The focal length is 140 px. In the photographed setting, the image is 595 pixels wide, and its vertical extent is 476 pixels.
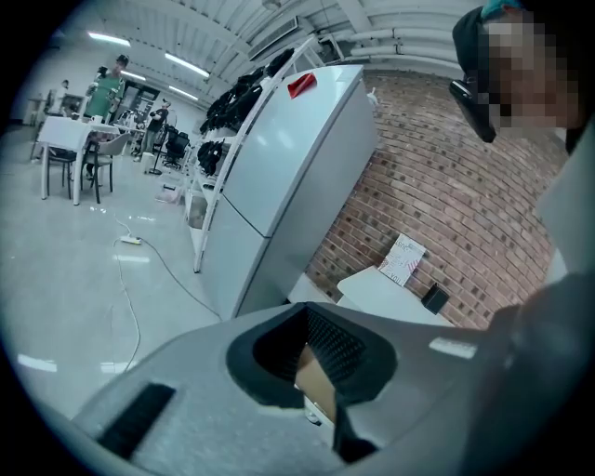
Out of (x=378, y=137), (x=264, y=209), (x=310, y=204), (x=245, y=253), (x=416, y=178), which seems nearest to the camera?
(x=264, y=209)

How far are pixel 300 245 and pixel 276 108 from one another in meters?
0.779

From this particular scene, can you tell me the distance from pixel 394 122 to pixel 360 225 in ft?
2.880

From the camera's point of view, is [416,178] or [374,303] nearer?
[374,303]

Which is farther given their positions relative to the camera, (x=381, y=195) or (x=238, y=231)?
(x=381, y=195)

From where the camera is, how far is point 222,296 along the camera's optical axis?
729 millimetres

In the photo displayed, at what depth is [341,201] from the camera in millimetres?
874

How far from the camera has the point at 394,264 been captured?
0.700 metres

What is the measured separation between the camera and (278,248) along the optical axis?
2.169 ft

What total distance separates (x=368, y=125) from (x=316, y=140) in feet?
1.481

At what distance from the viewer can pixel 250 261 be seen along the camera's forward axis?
0.580 meters

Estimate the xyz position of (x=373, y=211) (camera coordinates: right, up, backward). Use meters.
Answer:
(0.484, 0.159, -0.876)

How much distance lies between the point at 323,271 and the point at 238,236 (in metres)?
0.681

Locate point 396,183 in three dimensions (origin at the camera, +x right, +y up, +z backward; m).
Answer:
(0.628, 0.341, -0.792)

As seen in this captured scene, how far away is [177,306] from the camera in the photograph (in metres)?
0.667

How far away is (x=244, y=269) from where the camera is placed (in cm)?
60.6

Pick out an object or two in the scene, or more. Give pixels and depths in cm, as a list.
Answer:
- tall grey fridge (280, 178): 51.7 cm

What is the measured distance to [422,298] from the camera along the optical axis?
611 mm
